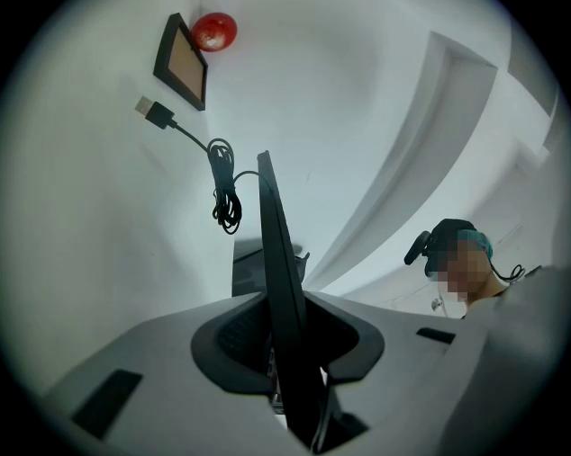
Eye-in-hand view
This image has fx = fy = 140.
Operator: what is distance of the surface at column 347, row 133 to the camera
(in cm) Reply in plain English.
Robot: The estimated depth of the surface at column 347, row 133 from the camera is 32.3cm.
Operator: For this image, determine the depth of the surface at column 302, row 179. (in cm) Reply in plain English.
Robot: Relative to the camera, the surface at column 302, row 179 sits at a depth of 44.6cm.
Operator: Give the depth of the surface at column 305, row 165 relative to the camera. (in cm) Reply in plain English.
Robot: The distance between the lens and the surface at column 305, row 165 is 40.3cm.
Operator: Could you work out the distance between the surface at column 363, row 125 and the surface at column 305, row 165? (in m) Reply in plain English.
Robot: Measured in 3D, the distance from the surface at column 363, row 125 to the surface at column 305, row 165 is 0.210m.
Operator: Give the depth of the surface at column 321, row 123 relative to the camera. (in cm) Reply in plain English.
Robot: Measured from the camera, the surface at column 321, row 123 is 30.1cm away.
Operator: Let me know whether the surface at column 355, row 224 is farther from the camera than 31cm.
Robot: yep
